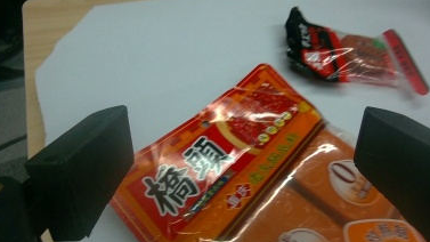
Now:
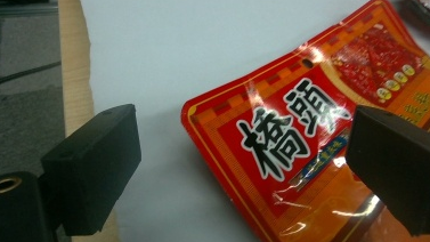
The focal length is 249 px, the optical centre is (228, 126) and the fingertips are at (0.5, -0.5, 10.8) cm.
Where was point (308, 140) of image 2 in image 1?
[199, 183]
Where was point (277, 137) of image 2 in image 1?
[175, 184]
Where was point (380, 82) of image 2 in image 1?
[262, 129]
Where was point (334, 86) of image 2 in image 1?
[225, 138]
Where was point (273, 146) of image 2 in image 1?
[171, 191]
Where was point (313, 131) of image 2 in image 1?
[203, 176]
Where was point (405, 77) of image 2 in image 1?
[283, 121]
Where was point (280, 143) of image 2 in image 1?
[176, 188]
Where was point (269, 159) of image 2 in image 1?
[168, 201]
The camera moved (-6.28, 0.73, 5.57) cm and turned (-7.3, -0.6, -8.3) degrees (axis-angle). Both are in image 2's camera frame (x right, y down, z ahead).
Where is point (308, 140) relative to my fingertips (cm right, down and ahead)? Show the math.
In image 1: (199, 183)
Lens distortion: small
Corrected for the turn = (199, 183) rotated by (7.3, 0.6, 8.3) degrees = (197, 146)
Disparity in x = 197 − 308 = -111 px
Pixels from centre = 197 − 228 = -31 px
Depth = (focal length × move right − pixels from centre × move ahead) ÷ disparity = (249 × (-6.28) − (-31) × 5.57) ÷ (-111) = (-1563.72 − (-172.67)) ÷ (-111) = -1391.05 ÷ (-111) = 12.5 cm
Right of the camera = (x − centre x) × depth ÷ focal length = (308 − 228) × 12.5 ÷ 249 = 4.0 cm
Down from the camera = (y − centre y) × depth ÷ focal length = (140 − 126) × 12.5 ÷ 249 = 0.7 cm
Offset = (right, down, depth) − fingertips = (4.0, 0.7, 12.5) − (0.5, -0.5, 10.8) = (3.5, 1.2, 1.7) cm
Between the fingers? maybe
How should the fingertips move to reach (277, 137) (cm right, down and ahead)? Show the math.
In image 1: (175, 184)
Lens distortion: small
Corrected for the turn = (175, 184) rotated by (7.3, 0.6, 8.3) degrees = (173, 144)
Disparity in x = 173 − 277 = -104 px
Pixels from centre = 173 − 228 = -55 px
Depth = (focal length × move right − pixels from centre × move ahead) ÷ disparity = (249 × (-6.28) − (-55) × 5.57) ÷ (-104) = (-1563.72 − (-306.35)) ÷ (-104) = -1257.37 ÷ (-104) = 12.1 cm
Right of the camera = (x − centre x) × depth ÷ focal length = (277 − 228) × 12.1 ÷ 249 = 2.4 cm
Down from the camera = (y − centre y) × depth ÷ focal length = (137 − 126) × 12.1 ÷ 249 = 0.5 cm
Offset = (right, down, depth) − fingertips = (2.4, 0.5, 12.1) − (0.5, -0.5, 10.8) = (1.9, 1.0, 1.3) cm
Between the fingers? maybe
